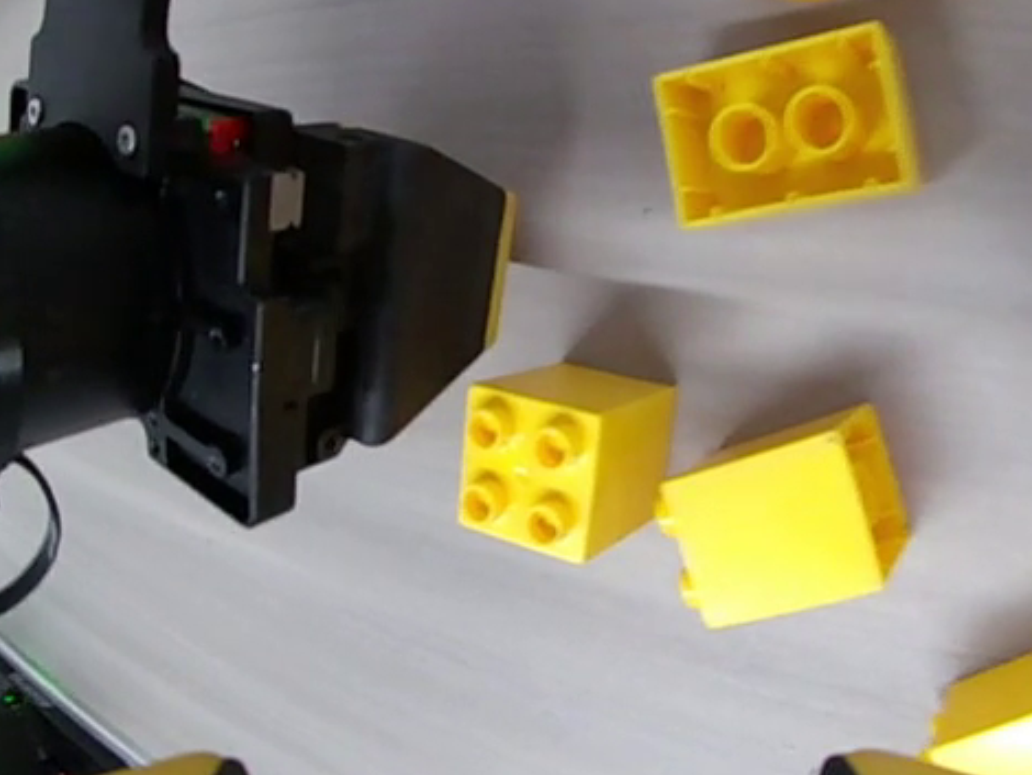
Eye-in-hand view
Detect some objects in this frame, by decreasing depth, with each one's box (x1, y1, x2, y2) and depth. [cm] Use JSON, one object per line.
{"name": "yellow toy building block", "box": [459, 364, 676, 564], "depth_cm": 18.6}
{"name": "yellow toy building block", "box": [654, 22, 922, 228], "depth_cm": 17.0}
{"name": "yellow toy building block", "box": [657, 406, 909, 628], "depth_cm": 16.6}

